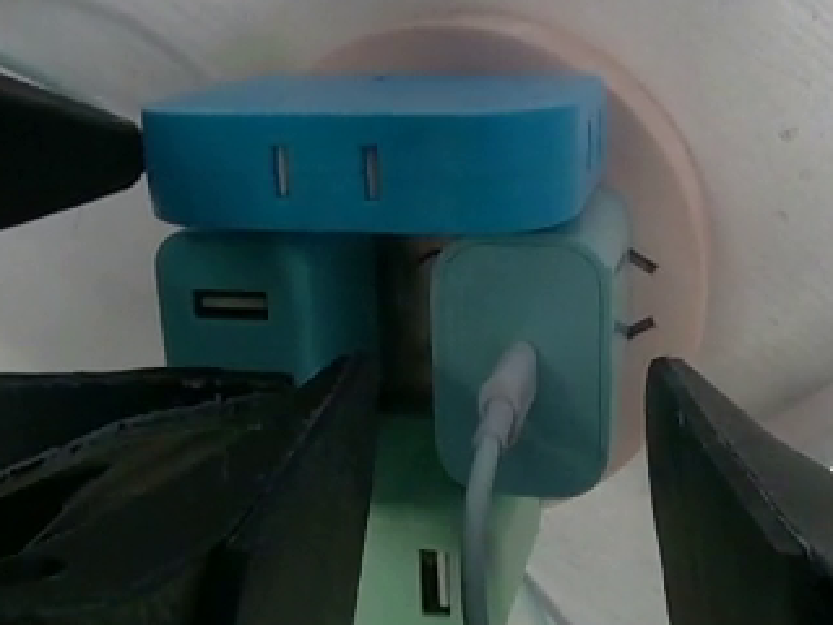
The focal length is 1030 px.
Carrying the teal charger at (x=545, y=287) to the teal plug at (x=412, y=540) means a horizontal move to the left in the frame.
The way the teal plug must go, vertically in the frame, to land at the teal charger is up.
